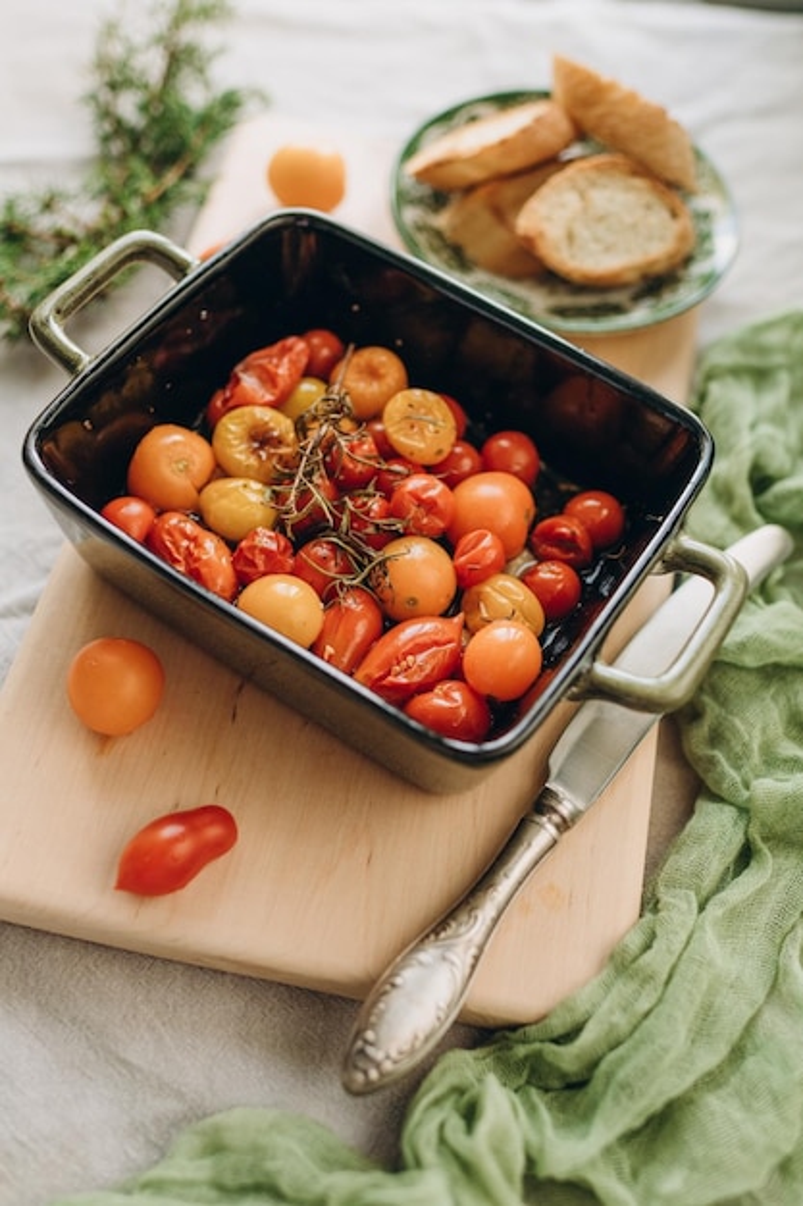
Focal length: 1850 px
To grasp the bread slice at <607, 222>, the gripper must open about 2.7 inches.
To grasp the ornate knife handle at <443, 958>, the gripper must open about 0.8 inches.
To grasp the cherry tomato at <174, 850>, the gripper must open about 0.9 inches.
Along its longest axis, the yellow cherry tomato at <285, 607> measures 1.1 inches.
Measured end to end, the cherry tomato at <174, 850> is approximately 1.7 inches.
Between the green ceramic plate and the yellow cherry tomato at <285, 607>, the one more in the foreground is the yellow cherry tomato.
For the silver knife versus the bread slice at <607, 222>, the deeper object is the bread slice.
